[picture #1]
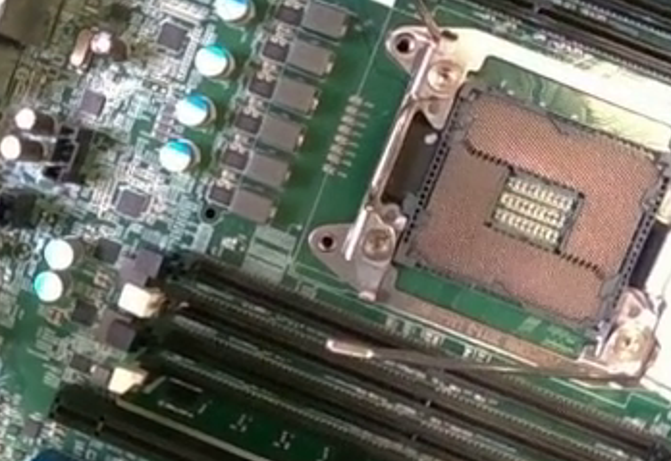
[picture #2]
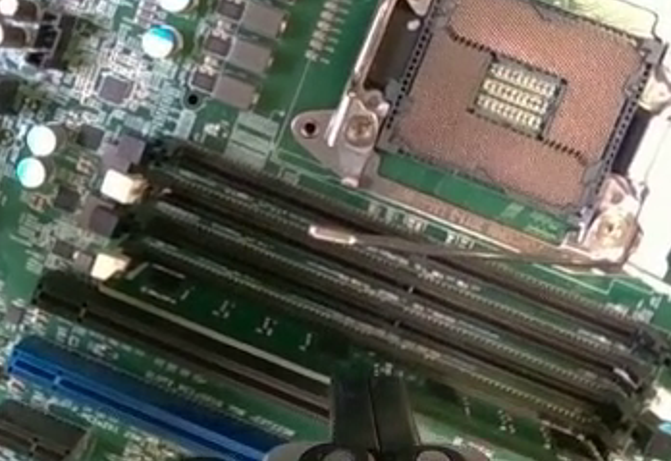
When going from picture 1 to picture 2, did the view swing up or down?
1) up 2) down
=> 2
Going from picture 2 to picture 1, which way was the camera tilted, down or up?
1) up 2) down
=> 1
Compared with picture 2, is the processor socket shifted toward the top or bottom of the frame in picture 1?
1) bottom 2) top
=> 1
